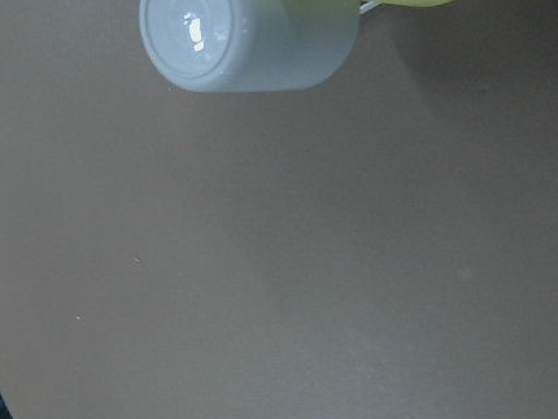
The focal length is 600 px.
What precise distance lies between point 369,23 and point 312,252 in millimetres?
155

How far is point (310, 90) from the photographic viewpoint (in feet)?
1.283

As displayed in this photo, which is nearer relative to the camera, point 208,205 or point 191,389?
point 208,205

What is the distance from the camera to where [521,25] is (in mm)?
328

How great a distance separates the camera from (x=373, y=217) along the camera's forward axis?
0.395 m

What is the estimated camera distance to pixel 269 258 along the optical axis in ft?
1.447

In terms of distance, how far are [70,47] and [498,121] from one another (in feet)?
1.070

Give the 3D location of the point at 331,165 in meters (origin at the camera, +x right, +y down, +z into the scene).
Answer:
(0.034, -0.029, 0.399)

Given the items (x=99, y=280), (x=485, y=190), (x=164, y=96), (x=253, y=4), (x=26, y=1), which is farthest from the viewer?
(x=99, y=280)

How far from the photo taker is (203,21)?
231 mm

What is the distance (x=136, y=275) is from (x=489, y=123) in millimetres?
306

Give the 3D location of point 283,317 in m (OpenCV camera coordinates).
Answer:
(0.003, 0.080, 0.450)

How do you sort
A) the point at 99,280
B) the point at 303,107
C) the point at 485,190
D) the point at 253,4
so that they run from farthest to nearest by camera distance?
the point at 99,280, the point at 303,107, the point at 485,190, the point at 253,4

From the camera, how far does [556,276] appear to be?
0.355 m

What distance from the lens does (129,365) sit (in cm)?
54.3

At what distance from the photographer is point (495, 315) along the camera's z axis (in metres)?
0.378

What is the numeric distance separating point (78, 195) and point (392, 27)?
302mm

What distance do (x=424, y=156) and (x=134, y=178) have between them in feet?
0.761

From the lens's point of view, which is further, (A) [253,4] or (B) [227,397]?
(B) [227,397]

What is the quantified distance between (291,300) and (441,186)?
139mm

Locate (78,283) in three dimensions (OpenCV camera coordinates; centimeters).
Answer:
(-18.5, 6.8, 54.5)

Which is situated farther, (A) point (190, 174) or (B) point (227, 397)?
(B) point (227, 397)

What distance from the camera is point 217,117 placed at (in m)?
0.429
